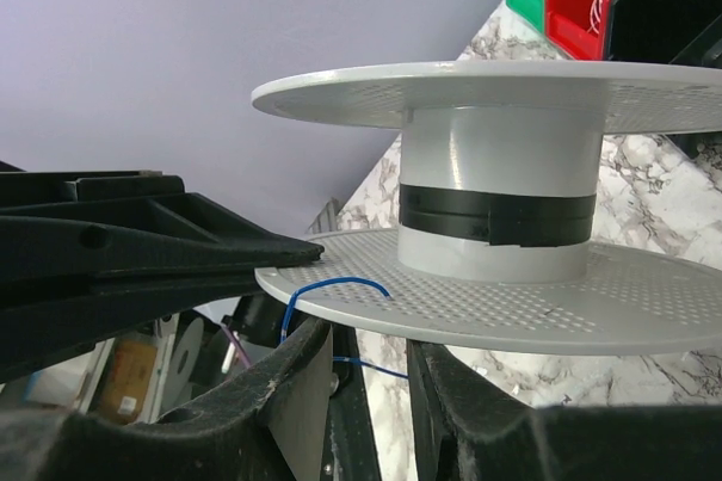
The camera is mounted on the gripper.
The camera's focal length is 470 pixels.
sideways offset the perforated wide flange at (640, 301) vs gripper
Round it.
right by 0.08 m
